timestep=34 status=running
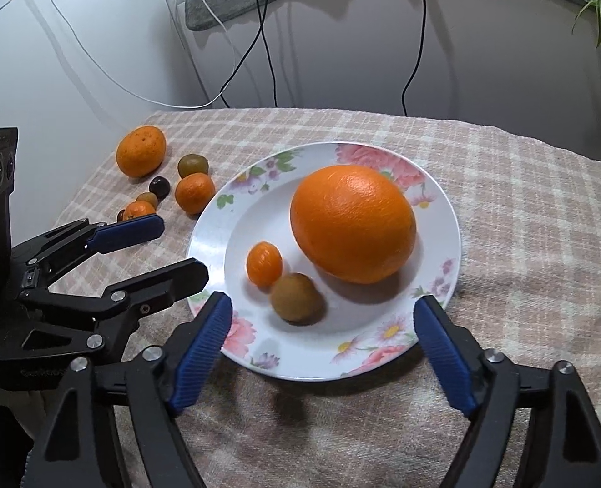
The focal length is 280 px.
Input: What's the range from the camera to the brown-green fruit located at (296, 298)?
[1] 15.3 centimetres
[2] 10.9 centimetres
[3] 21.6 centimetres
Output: 1
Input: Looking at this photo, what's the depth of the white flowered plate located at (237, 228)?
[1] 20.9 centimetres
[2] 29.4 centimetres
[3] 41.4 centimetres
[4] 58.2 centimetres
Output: 1
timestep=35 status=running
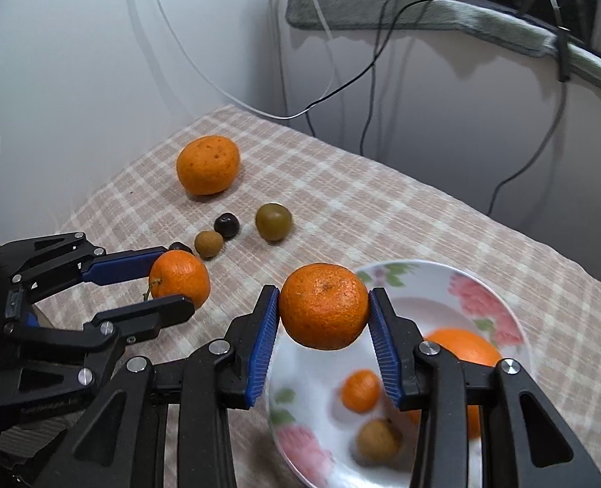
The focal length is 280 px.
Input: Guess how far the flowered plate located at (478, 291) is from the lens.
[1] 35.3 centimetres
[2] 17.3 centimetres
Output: 2
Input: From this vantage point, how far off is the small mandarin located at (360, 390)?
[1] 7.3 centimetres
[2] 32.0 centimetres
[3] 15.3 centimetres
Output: 3
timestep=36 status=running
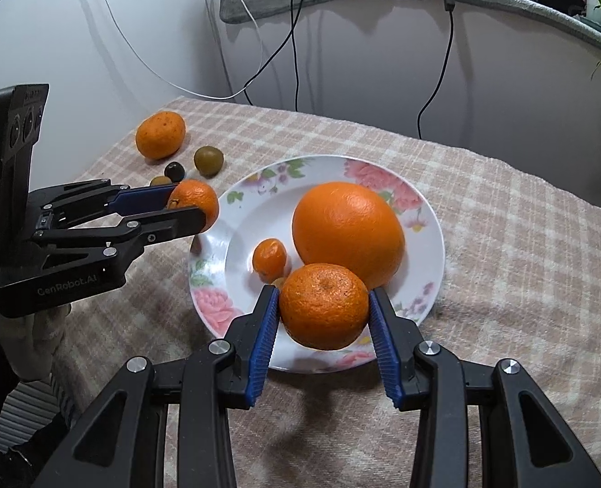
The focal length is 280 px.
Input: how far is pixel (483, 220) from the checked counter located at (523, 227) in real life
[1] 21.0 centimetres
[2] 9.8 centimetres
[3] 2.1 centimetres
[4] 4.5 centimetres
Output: 4
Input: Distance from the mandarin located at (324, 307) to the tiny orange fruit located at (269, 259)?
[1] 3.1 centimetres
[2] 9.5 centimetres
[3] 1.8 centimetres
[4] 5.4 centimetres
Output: 2
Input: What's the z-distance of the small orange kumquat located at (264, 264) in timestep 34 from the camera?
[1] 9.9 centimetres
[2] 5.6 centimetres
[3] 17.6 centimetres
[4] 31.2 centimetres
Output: 3
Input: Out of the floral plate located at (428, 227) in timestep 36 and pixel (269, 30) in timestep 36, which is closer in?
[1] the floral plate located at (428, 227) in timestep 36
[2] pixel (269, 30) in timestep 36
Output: 1
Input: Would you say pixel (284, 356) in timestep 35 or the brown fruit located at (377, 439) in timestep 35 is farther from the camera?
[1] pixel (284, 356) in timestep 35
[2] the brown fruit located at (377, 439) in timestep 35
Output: 1
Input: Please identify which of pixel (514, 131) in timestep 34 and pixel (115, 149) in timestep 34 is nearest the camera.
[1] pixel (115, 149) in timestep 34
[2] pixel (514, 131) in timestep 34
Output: 2
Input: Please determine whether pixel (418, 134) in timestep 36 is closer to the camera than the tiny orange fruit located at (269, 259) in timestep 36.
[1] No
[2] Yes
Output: 1
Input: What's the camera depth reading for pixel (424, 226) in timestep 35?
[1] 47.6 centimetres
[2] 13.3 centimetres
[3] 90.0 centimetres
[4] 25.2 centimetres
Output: 4
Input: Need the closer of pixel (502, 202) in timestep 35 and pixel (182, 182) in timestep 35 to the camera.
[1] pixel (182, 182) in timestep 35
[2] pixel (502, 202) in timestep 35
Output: 1
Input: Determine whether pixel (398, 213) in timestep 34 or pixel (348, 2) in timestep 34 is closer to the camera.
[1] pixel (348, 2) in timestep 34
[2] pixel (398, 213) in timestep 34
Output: 2
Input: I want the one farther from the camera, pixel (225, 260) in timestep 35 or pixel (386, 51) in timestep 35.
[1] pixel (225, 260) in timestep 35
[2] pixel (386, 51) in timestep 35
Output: 2
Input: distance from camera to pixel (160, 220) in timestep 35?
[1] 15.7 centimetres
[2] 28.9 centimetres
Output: 2
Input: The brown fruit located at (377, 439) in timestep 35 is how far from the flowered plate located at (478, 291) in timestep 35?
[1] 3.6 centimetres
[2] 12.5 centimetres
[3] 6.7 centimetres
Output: 2
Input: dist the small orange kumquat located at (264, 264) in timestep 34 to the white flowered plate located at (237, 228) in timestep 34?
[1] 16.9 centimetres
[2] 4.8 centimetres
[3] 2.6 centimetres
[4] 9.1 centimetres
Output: 2
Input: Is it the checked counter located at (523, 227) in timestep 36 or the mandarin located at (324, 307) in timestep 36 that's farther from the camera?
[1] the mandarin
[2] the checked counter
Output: 2
